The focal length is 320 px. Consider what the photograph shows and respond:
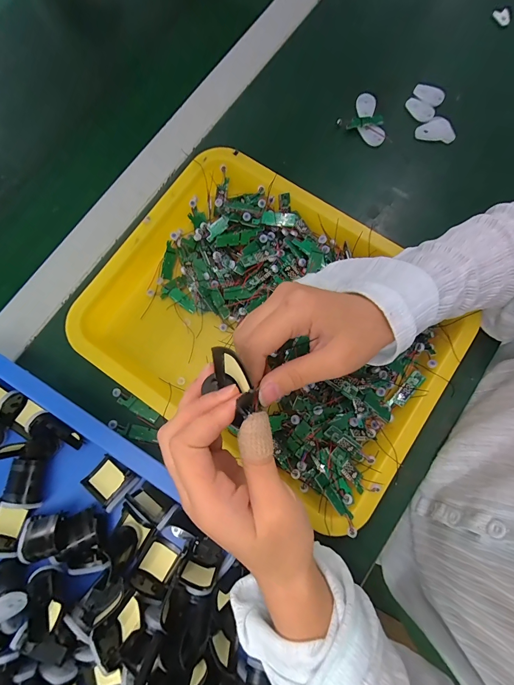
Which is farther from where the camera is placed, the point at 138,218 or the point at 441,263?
the point at 138,218

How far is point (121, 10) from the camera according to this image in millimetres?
1132

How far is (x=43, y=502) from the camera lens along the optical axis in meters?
0.292

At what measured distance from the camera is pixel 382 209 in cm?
35.9

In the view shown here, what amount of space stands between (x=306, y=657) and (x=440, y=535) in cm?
15.6

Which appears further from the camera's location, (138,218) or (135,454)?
(138,218)

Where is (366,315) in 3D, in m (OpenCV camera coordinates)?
(0.069, -0.017, 0.199)

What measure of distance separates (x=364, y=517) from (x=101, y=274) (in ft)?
1.073

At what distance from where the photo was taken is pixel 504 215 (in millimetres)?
265

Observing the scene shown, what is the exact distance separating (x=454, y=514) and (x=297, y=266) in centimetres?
24.9

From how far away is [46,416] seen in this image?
0.929ft

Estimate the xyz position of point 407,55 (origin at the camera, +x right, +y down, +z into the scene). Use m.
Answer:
(0.331, -0.632, 0.700)

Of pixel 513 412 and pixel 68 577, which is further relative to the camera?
pixel 68 577

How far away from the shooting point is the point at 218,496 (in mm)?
154

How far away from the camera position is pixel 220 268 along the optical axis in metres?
0.331

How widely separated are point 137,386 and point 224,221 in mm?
188

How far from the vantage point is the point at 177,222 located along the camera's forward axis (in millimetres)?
341

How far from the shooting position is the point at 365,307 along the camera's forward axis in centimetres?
20.4

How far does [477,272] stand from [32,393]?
384 mm

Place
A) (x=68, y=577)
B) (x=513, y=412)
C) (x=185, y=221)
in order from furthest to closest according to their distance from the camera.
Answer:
(x=185, y=221)
(x=68, y=577)
(x=513, y=412)

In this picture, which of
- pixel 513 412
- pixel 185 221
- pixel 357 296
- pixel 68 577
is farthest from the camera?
pixel 185 221

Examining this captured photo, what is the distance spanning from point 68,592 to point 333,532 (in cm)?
22.9

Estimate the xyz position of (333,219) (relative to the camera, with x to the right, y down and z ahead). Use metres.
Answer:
(0.077, -0.123, 0.319)
